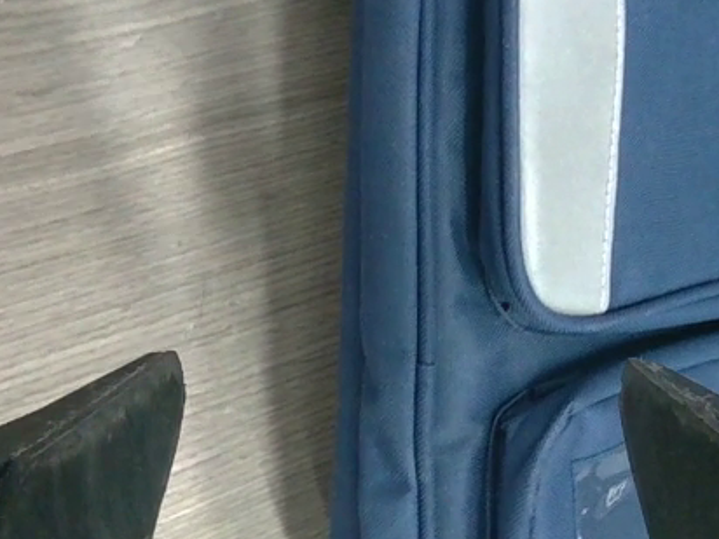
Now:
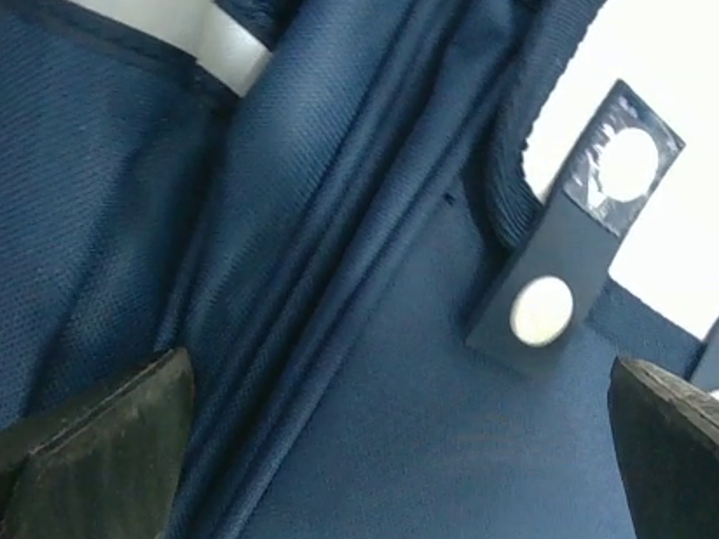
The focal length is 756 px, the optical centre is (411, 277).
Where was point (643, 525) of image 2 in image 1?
on the gripper
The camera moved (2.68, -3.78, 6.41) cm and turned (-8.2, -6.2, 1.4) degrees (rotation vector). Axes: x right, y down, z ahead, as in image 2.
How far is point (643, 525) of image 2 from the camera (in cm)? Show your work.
In image 1: it moves with the camera, so can't triangulate
Depth by eye: about 12.7 cm
